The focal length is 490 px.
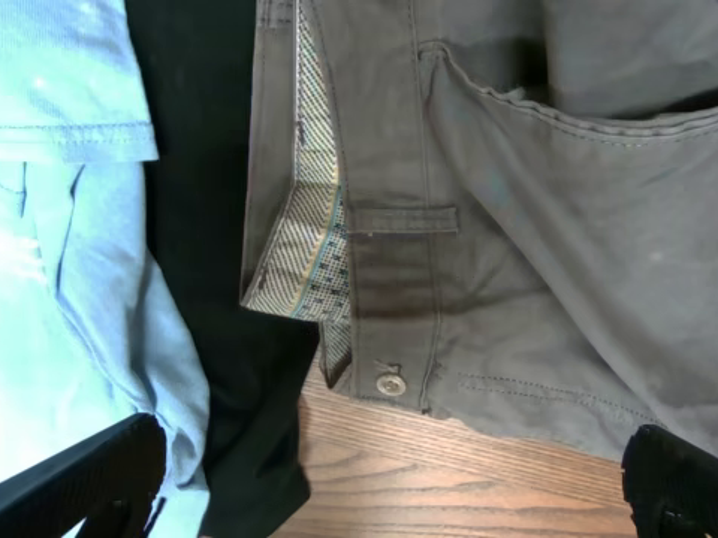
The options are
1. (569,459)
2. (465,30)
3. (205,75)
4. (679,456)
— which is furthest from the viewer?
(569,459)

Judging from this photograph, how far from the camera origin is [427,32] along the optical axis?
194 millimetres

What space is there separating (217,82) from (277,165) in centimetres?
4.5

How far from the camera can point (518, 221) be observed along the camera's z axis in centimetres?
20.9

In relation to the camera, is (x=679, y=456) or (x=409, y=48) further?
(x=409, y=48)

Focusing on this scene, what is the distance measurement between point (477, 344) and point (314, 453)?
0.428ft

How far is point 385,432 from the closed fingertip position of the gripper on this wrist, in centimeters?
19.9

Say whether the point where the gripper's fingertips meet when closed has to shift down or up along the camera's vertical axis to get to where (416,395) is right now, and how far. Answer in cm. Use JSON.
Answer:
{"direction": "down", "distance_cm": 2.8}

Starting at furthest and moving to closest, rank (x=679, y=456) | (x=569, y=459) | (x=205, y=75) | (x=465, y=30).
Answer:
(x=569, y=459)
(x=205, y=75)
(x=465, y=30)
(x=679, y=456)

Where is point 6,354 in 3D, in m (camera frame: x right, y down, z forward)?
(-0.183, 0.045, 0.267)

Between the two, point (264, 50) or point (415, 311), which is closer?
point (264, 50)

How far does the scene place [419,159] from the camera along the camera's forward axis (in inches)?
8.19

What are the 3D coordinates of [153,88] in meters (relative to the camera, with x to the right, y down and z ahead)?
(-0.088, -0.078, 0.217)

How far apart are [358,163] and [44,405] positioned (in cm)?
21.7

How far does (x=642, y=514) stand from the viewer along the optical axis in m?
0.085

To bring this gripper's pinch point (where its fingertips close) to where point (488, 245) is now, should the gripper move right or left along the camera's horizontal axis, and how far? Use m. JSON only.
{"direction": "right", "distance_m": 0.053}

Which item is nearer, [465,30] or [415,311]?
[465,30]

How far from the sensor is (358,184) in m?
0.210

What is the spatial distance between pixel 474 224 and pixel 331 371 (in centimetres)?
10.5

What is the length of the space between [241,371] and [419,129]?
0.156 m

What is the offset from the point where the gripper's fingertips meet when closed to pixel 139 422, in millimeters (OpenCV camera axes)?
(-47, -6, -4)

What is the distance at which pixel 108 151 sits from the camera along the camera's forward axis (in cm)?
21.3

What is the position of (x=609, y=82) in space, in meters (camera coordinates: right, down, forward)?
(0.102, -0.076, 0.189)

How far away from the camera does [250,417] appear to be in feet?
0.876

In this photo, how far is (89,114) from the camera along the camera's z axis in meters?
0.206

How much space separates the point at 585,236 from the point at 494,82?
0.078 metres

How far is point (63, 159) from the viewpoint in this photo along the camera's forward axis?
8.36 inches
